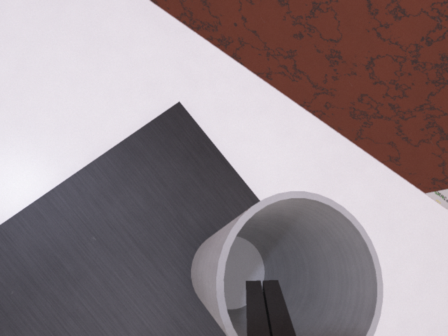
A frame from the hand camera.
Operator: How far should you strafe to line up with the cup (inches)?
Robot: Roughly 1.2 inches right.
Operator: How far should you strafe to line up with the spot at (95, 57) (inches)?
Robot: Roughly 4.1 inches left.
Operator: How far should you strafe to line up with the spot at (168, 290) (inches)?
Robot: Roughly 2.0 inches left.
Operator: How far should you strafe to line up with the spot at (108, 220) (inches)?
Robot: Roughly 3.4 inches left.
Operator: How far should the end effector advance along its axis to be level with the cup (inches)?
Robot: Roughly 2.6 inches ahead of the tips.
